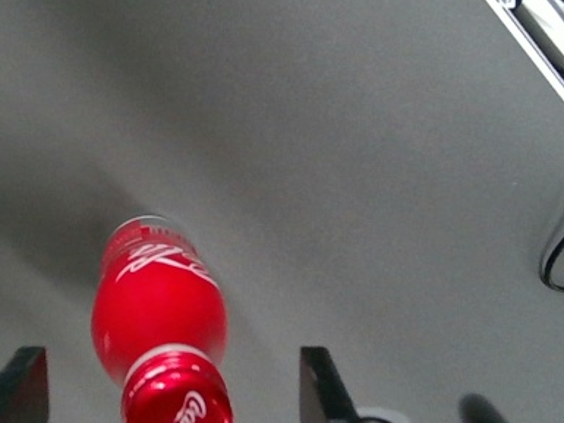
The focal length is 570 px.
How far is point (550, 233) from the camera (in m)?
0.35
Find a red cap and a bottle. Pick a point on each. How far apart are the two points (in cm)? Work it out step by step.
Red cap: pixel (176, 406), depth ~ 13.7 cm
Bottle: pixel (160, 318), depth ~ 18.0 cm
Difference in the image plane ~ 1.3 cm
Depth difference = 18.0 - 13.7 = 4.3 cm
Straight-line distance = sqrt(difference in the image plane**2 + depth difference**2) = sqrt(1.3**2 + 4.3**2) = 4.5 cm
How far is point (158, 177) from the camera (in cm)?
31.3
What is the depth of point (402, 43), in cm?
33.1
